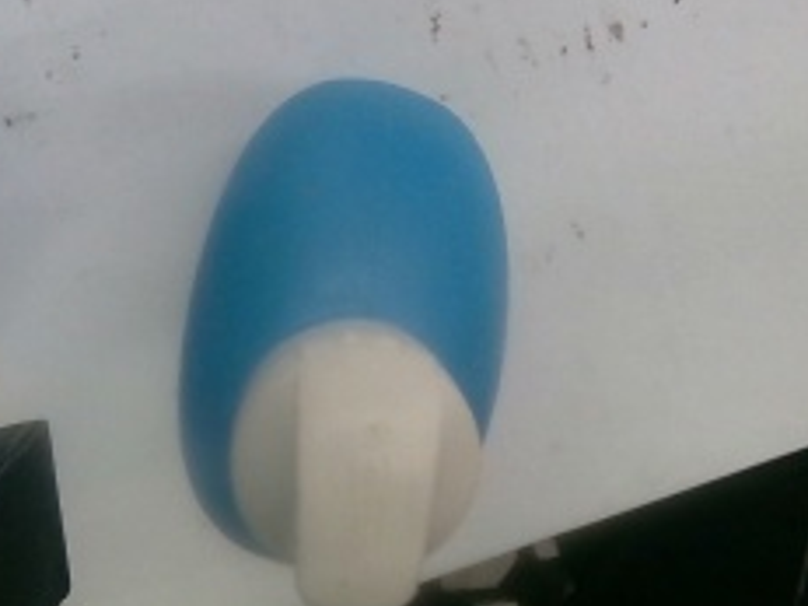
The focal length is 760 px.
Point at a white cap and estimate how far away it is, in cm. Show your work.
Pixel: (355, 453)
Edge pixels: (271, 355), (426, 549)
Apparent size = √((426 - 271)² + (549 - 355)²) = 248 px
True size ≈ 3.2 cm
Depth = focal length × true size / apparent size = 760 × 3.2 / 248 = 9.8 cm
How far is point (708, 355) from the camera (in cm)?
30.1
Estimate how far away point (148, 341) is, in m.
0.280
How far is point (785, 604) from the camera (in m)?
0.457
